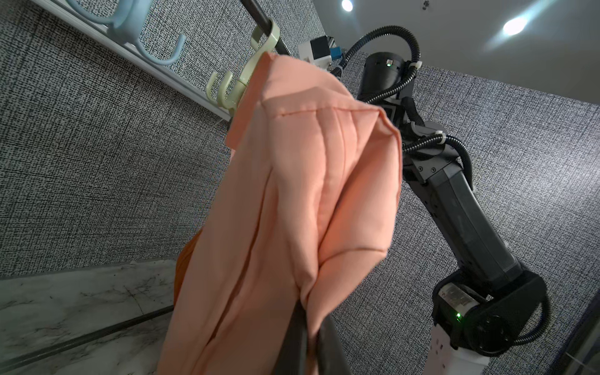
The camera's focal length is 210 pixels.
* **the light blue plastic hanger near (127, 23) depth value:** 154 mm
